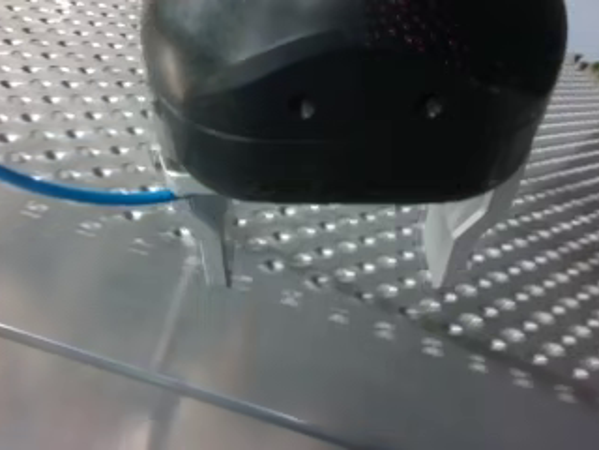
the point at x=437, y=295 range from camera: 25.4 centimeters
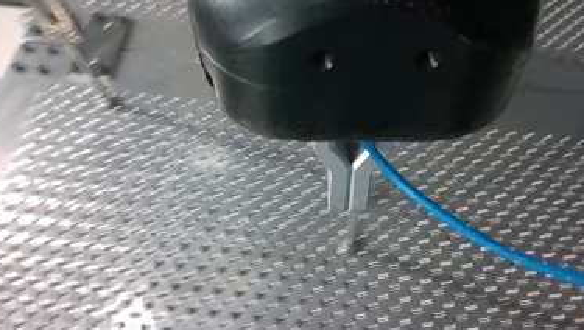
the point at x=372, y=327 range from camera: 42.1 centimeters
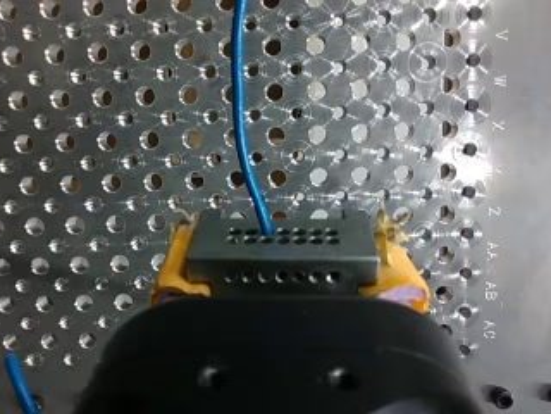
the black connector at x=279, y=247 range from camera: 11.5 centimeters
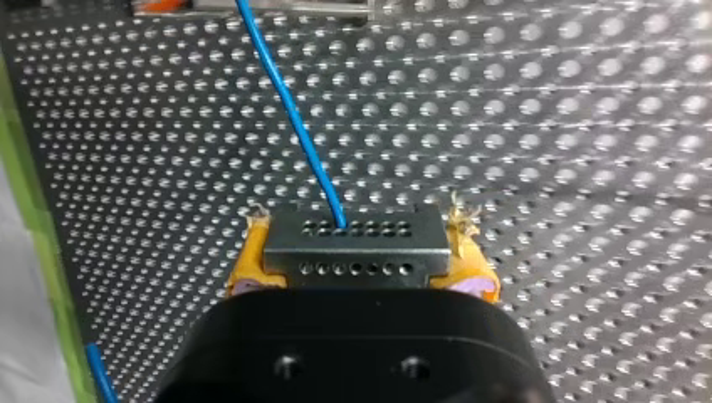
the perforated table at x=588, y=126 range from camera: 28.1 centimeters
